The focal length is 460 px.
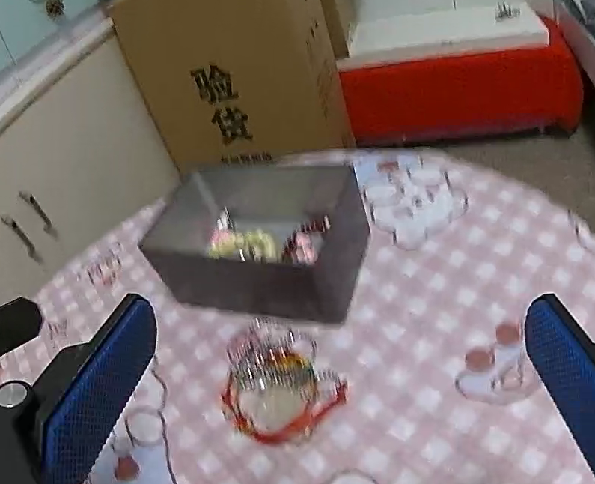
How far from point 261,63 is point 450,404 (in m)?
0.908

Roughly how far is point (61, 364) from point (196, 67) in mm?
1047

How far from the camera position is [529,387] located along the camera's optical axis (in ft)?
0.771

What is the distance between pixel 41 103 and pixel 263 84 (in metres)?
0.508

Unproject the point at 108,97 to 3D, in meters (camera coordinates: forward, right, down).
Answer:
(1.013, -0.463, -0.332)

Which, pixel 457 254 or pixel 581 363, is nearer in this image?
pixel 581 363

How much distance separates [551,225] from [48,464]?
33.4 centimetres

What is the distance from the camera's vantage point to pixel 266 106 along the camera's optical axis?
1074 millimetres

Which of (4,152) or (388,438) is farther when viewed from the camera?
(4,152)

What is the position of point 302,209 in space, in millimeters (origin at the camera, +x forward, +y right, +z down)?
(369, 4, -26)

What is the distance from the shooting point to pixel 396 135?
4.771ft

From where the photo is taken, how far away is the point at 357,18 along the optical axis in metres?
1.517

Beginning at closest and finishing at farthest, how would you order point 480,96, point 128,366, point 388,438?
point 128,366, point 388,438, point 480,96

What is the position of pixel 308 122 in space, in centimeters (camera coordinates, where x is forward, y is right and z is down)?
(109.5, 2.6, -28.8)

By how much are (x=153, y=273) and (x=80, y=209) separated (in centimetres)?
65.1

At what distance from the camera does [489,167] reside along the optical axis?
1.368 meters

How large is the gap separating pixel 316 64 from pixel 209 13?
0.299m

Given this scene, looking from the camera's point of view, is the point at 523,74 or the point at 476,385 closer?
the point at 476,385

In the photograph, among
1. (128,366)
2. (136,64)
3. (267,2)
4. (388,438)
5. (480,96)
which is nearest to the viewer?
(128,366)

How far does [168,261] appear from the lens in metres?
0.317

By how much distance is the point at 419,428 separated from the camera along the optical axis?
0.243 metres

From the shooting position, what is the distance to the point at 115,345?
0.094m

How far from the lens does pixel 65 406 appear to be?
0.243 ft
